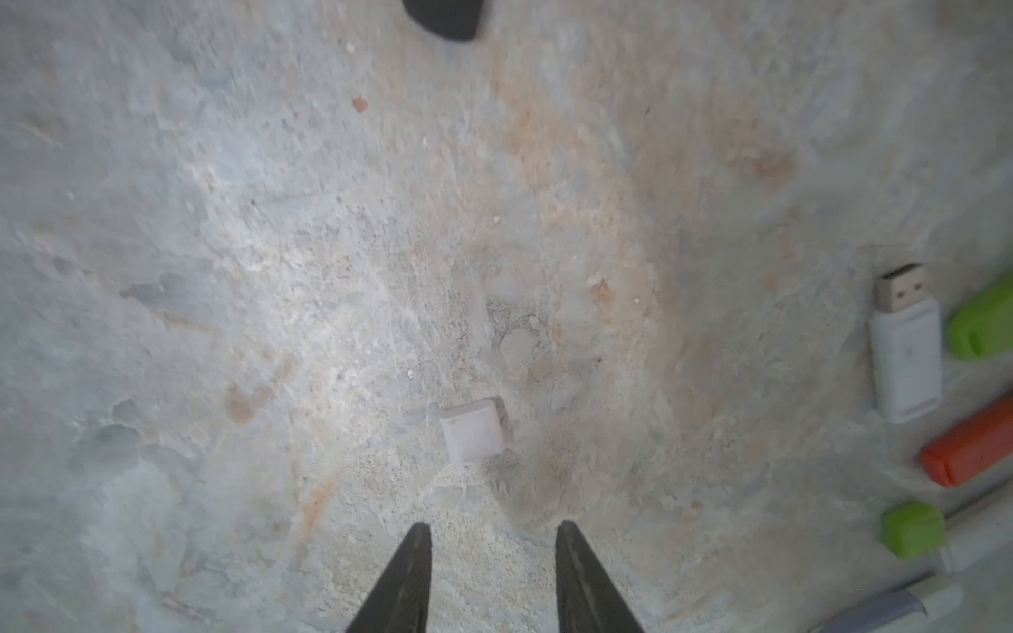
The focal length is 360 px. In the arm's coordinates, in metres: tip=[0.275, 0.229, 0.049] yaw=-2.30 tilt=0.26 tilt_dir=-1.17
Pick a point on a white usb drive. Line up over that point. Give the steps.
White usb drive: at (903, 352)
Where the gripper would land: (482, 455)
Gap right in the image ≈ 0.158 m
Gap up in the image ≈ 0.035 m
Image right, in the arm's axes = (cos(yaw), sin(yaw)) = (cos(-2.30), sin(-2.30)) = (-0.666, -0.746)
Image up, in the arm's axes = (-sin(yaw), cos(yaw)) = (0.746, -0.666)
Move = gap right * image right + gap up * image up = 0.158 * (-0.666, -0.746) + 0.035 * (0.746, -0.666) = (-0.079, -0.141) m
Target = tip + move = (0.275, 0.229) + (-0.079, -0.141) = (0.196, 0.088) m
Distance to move = sqrt((-0.079)^2 + (-0.141)^2) = 0.162 m
Lined up before the move (within 0.02 m)? 0.162 >= 0.02, so no
